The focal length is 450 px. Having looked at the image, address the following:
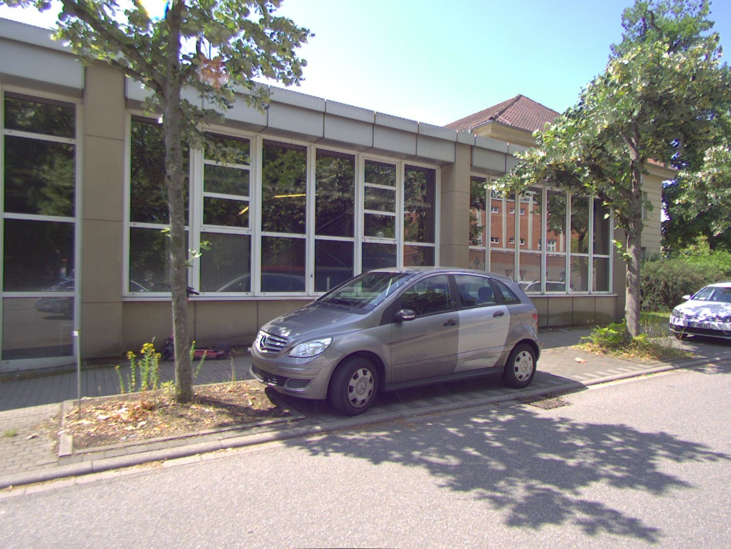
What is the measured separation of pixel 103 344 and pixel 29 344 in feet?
3.78

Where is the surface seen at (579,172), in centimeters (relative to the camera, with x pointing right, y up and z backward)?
(476, 219, -1027)

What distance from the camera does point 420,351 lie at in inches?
210

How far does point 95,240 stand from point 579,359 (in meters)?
8.44

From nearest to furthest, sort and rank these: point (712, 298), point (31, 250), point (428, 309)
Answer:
point (428, 309) → point (31, 250) → point (712, 298)

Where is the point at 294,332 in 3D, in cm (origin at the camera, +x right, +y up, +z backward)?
(-78, -61, -489)

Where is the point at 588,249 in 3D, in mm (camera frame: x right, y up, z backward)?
(7166, 764, -14796)

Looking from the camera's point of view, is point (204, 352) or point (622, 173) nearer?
point (204, 352)

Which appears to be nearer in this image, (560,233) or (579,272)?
(560,233)

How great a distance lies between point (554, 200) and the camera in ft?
57.1

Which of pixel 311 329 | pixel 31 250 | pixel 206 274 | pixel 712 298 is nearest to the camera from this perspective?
pixel 311 329

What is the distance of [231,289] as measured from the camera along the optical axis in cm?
866

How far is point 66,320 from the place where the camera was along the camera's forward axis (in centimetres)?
712

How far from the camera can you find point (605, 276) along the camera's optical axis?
1543 cm

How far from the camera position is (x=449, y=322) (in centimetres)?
569

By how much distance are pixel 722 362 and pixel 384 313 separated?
7.46 meters

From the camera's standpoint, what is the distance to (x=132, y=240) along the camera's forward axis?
754 cm

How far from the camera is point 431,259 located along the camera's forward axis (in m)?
11.3

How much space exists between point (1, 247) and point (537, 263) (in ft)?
41.5

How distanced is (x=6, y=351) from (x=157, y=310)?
7.19 ft

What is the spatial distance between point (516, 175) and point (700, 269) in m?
18.0

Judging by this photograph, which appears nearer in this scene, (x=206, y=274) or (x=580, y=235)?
(x=206, y=274)

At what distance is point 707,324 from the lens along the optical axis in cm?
1107
